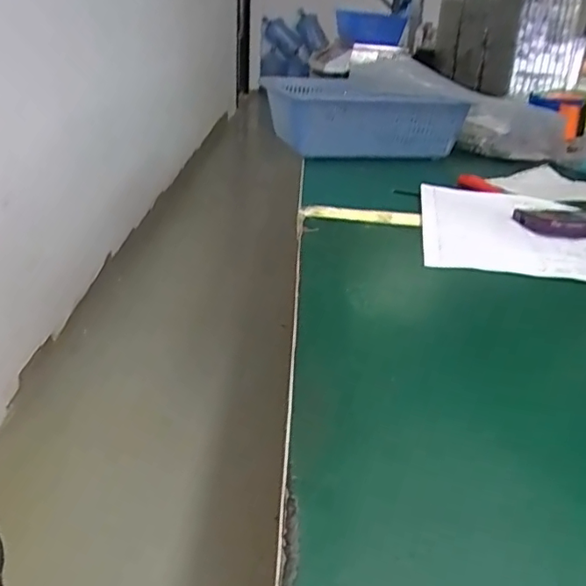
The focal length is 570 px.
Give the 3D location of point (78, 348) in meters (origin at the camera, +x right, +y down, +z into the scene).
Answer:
(-0.762, 0.198, 2.015)

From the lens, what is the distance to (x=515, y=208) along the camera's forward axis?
0.67m

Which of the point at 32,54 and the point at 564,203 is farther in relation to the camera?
the point at 32,54

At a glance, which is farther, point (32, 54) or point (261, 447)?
point (261, 447)

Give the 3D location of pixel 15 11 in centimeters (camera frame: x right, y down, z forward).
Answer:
(-76.0, -76.9, 155.2)

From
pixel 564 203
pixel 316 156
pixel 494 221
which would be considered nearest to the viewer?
pixel 494 221

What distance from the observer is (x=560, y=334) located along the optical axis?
549 millimetres

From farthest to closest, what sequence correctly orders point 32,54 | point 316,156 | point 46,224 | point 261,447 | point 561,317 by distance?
point 261,447
point 46,224
point 32,54
point 316,156
point 561,317

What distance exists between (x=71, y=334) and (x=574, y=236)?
6.042ft

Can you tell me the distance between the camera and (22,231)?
1.77 metres

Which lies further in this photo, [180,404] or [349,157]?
[180,404]

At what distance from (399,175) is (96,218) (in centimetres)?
139.8

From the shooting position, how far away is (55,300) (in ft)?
6.62

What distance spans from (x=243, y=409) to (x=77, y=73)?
50.37 inches

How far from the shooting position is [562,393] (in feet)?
2.02

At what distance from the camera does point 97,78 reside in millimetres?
1535

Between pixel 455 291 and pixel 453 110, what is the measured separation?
1.561 ft

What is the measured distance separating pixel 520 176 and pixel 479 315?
1.330ft

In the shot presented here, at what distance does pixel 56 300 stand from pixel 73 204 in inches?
16.23

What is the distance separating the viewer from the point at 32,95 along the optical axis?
150.0 centimetres

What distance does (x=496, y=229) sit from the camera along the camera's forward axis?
23.31 inches

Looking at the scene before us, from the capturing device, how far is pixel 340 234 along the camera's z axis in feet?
1.93

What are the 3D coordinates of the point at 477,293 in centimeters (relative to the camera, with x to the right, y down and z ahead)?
(17.3, 0.0, 53.1)
